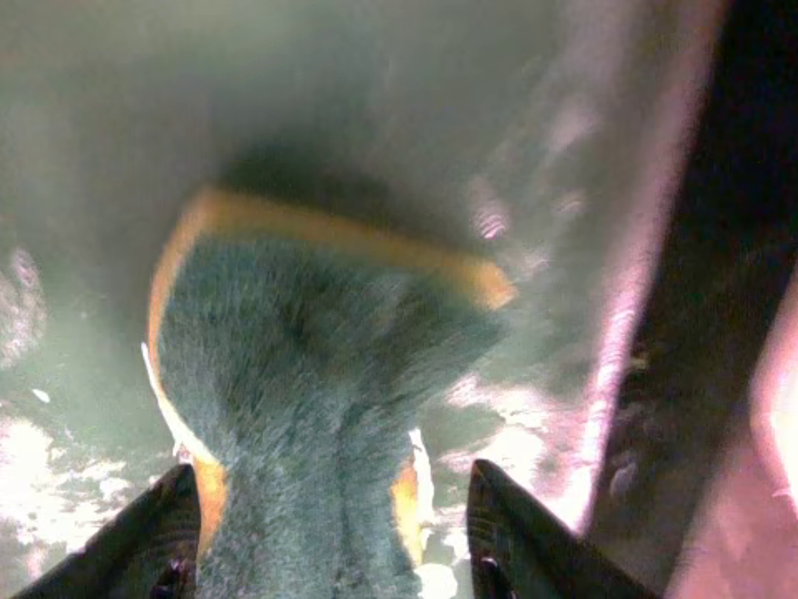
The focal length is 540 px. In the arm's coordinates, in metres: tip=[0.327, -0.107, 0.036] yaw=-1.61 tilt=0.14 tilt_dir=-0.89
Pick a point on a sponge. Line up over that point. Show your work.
Sponge: pixel (303, 331)
Going straight down, the gripper lands at: (325, 440)
Gap right in the image ≈ -0.004 m
Gap up in the image ≈ 0.022 m
Image right, in the arm's axes = (cos(yaw), sin(yaw)) = (cos(-1.61), sin(-1.61)) = (-0.039, -0.999)
Image up, in the arm's axes = (-sin(yaw), cos(yaw)) = (0.999, -0.039)
Move = gap right × image right + gap up × image up = -0.004 × (-0.039, -0.999) + 0.022 × (0.999, -0.039) = (0.022, 0.003) m
New position = tip + move = (0.327, -0.107) + (0.022, 0.003) = (0.349, -0.104) m
Distance to move = √(0.022² + 0.003²) = 0.022 m
Lined up already (within 0.02 m)? 0.022 ≥ 0.02, so no
